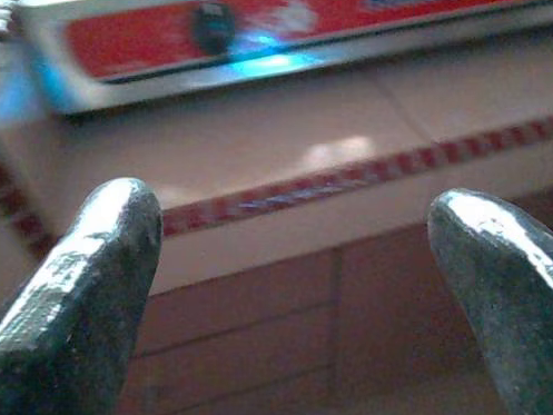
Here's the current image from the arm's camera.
Question: camera to pixel column 73, row 144 distance pls
In inches, please. A rough figure will do. Tell me briefly.
Answer: Around 15 inches.

Question: So how far away from us is pixel column 157, row 139 in this picture? In inches, please. A rough figure will do. Answer in a sentence.
Answer: The camera is 15 inches from pixel column 157, row 139.

Question: does pixel column 156, row 130 sit closer to the lens than pixel column 457, row 217 does
Return a boolean.
Answer: False

Question: Who's farther from the camera here, pixel column 112, row 88 or pixel column 509, row 405? Answer in a sentence.
Answer: The farther one is pixel column 112, row 88.

Question: How far off is pixel column 421, row 125 from whoever took this picture? In inches, please. A rough figure will do. Tell me briefly.
Answer: Depth: 14 inches.

